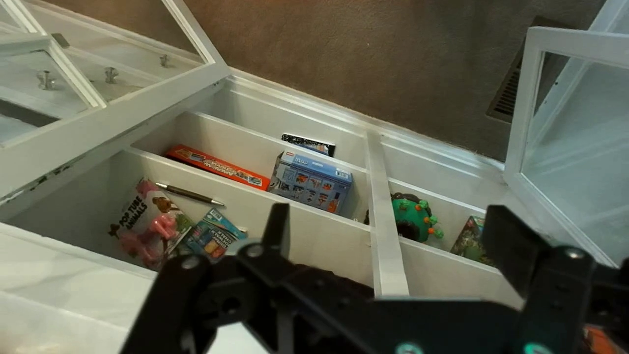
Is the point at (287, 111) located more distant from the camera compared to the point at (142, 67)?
Yep
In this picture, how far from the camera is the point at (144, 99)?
~73.7 cm
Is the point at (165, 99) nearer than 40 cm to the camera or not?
Nope
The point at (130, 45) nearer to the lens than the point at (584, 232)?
Nope
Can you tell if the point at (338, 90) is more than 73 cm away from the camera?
Yep
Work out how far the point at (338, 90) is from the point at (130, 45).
~71.1 cm
